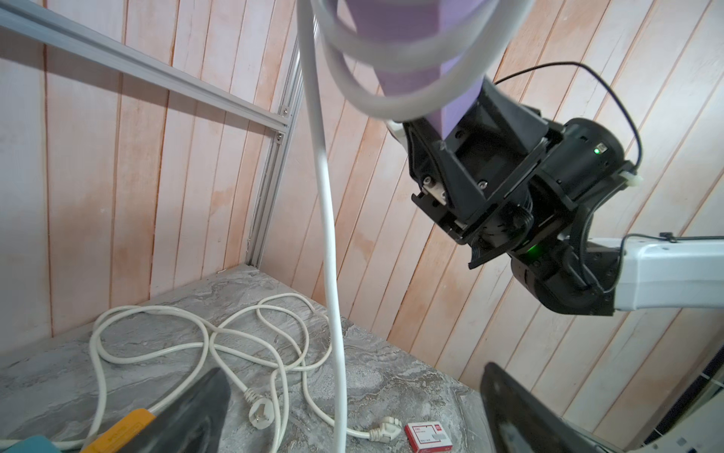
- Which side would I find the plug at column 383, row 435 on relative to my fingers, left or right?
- The answer is right.
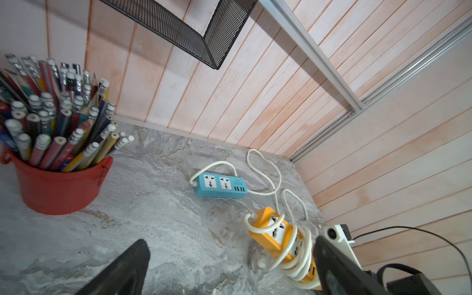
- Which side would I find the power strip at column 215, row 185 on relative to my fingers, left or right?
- The answer is left.
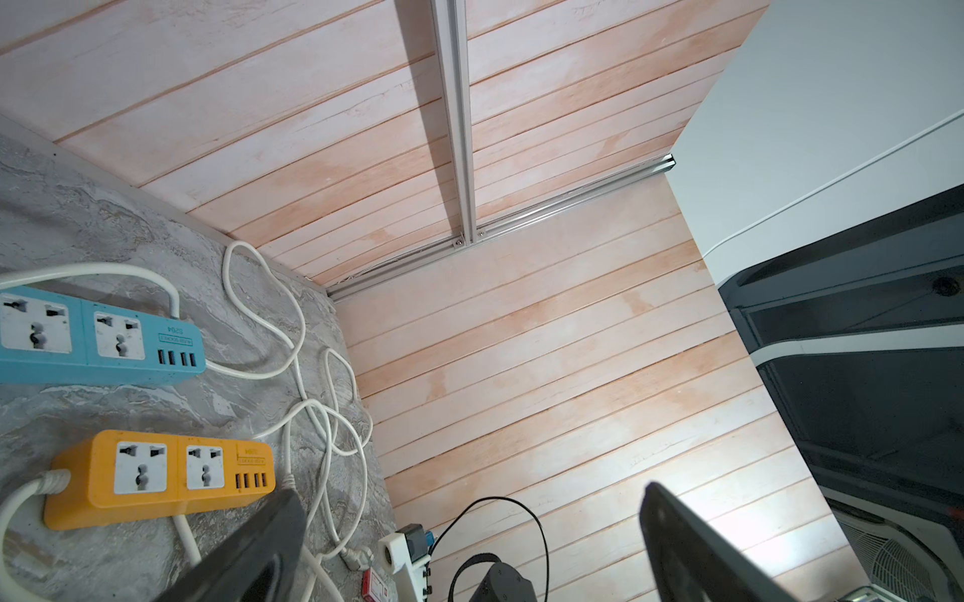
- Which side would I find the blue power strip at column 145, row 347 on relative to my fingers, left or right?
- The answer is left.
